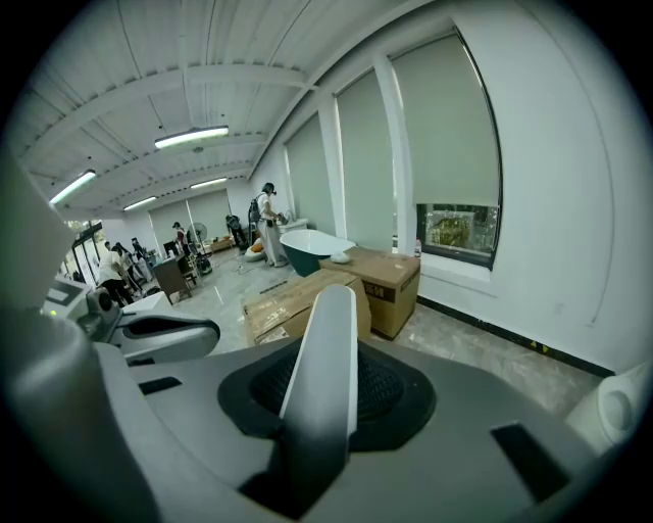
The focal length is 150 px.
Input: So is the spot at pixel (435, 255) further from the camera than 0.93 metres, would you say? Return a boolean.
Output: true
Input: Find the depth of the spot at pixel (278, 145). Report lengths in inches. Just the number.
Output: 107.7
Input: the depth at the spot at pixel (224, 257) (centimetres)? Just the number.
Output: 420.7
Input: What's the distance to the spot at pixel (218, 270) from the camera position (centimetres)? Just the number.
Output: 327.2
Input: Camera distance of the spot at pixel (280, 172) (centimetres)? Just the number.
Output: 299.8
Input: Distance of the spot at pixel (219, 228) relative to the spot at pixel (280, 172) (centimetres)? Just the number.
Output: 396.0
